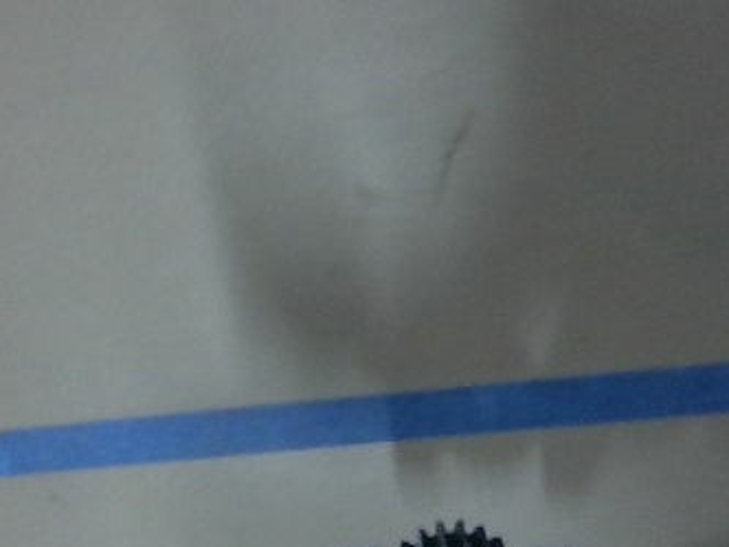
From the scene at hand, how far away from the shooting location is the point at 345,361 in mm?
193

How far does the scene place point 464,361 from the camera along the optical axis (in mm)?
190

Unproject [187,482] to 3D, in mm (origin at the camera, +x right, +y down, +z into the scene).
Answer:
(-35, 41, 202)

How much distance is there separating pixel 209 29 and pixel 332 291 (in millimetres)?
52

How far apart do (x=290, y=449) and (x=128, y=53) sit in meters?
0.08

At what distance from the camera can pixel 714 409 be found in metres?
0.19

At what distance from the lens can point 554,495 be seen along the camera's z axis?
194mm

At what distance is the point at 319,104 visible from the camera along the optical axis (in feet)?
0.60

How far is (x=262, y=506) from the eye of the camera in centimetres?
20.2

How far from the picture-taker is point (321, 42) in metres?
0.18

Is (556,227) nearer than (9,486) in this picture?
Yes

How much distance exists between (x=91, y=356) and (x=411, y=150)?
0.245ft

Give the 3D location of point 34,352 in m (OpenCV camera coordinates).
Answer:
(-0.065, 0.015, 0.201)

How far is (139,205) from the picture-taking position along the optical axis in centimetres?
19.1

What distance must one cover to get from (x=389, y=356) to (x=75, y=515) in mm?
73

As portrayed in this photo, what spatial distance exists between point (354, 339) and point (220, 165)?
41mm

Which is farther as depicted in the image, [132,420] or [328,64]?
[132,420]

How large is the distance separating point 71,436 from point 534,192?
0.10m

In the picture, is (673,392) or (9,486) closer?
(673,392)

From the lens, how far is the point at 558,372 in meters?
0.19

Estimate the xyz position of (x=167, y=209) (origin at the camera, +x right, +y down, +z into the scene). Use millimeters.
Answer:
(-37, -12, 191)
